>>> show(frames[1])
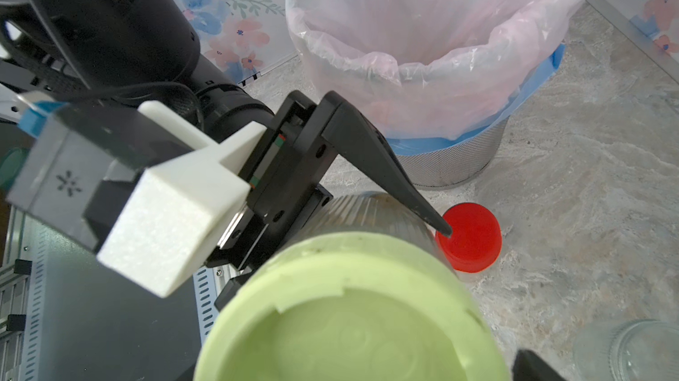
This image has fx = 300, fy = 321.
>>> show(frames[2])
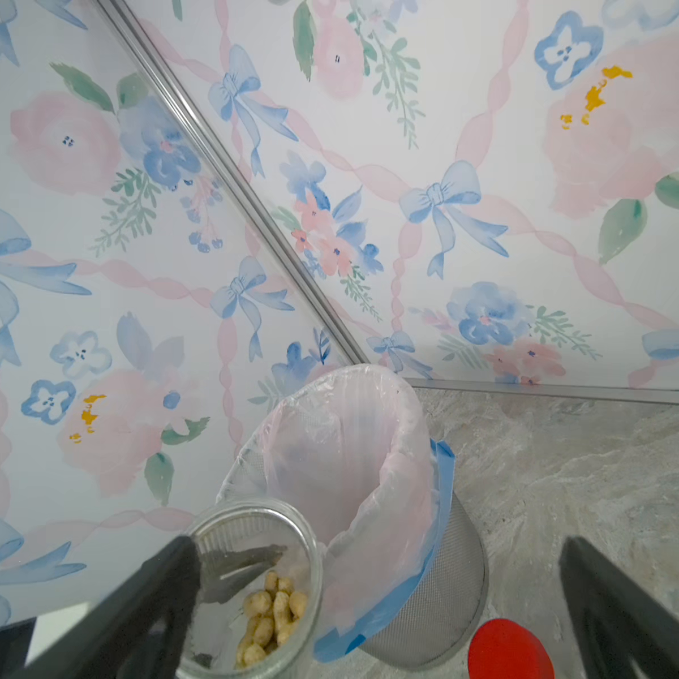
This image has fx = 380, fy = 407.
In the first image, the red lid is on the right.
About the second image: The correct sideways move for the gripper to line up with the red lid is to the right.
